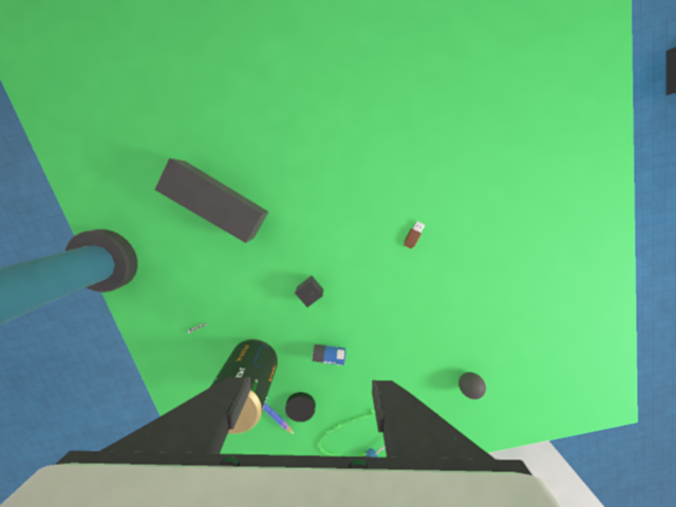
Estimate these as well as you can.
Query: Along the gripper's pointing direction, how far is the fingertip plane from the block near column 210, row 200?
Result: 25cm.
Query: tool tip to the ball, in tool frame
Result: Right by 21cm, then down by 20cm, then forward by 26cm.
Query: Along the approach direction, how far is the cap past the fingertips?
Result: 29cm.
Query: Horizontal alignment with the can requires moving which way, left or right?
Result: Left.
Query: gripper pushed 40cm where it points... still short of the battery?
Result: No.
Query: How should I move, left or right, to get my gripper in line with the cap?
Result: Left.
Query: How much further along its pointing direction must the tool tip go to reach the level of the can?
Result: 23cm.
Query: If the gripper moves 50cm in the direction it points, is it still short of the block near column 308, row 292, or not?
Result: No.
